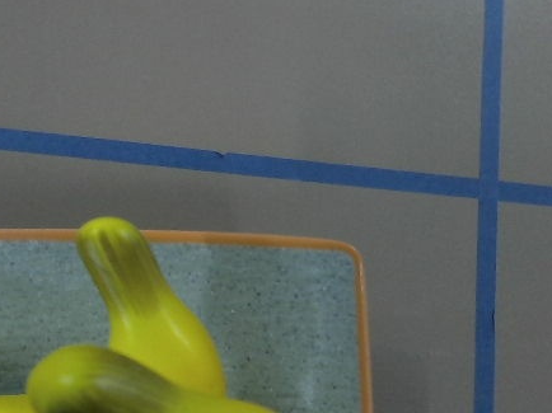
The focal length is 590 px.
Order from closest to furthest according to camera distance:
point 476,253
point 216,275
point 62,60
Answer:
point 216,275
point 62,60
point 476,253

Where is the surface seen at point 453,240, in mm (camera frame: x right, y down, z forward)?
(87, 17, 297)

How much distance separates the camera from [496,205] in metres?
0.304

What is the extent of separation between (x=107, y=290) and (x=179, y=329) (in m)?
0.023

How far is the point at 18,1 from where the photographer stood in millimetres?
273

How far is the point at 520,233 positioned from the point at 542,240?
1.2 centimetres

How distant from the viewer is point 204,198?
27.7cm

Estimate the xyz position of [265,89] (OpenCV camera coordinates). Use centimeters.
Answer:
(-0.5, -5.7, 29.0)

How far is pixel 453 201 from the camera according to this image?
11.81 inches

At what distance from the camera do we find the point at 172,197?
0.899 ft

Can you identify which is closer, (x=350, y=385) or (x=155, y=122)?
(x=350, y=385)

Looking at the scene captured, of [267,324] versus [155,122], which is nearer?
[267,324]

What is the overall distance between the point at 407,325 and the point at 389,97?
0.370 ft

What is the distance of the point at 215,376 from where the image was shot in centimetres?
16.3

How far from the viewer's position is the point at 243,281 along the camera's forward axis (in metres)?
0.216

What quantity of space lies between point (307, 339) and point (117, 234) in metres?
0.090

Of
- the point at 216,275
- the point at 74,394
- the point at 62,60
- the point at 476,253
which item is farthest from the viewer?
the point at 476,253

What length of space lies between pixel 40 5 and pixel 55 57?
26 millimetres

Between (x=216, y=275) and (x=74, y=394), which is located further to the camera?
(x=216, y=275)

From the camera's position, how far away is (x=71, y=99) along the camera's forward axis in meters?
0.272

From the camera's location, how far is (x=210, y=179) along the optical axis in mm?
279

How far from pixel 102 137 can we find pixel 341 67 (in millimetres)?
122

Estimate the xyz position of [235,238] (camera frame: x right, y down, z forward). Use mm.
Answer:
(-15, 12, 213)
